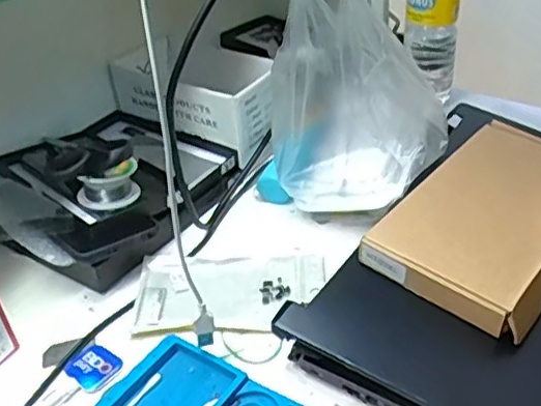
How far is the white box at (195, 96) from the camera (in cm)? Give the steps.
Edge pixels: (112, 59), (265, 133)
Real span ≈ 19.3 cm
Span in pixels = sqrt((265 - 112)^2 + (133 - 59)^2) = 170 px
Focal length ≈ 650 px
Depth = focal length * real span / span in pixels = 650 * 19.3 / 170 = 73.8 cm
